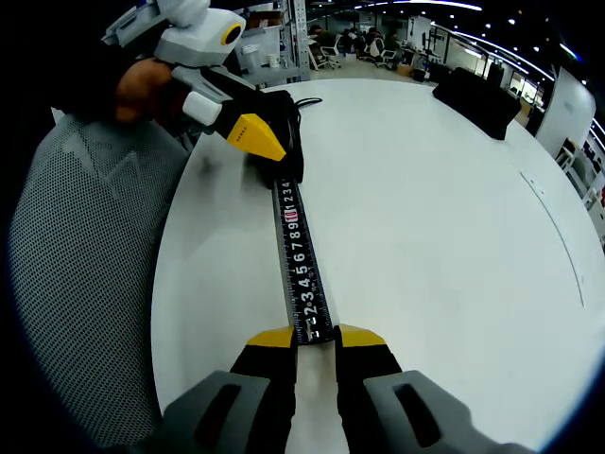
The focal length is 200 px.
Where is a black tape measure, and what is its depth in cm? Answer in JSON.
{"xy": [303, 288], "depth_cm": 12.7}
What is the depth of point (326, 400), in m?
0.096
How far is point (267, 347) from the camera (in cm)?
7.9
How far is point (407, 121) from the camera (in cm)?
27.9
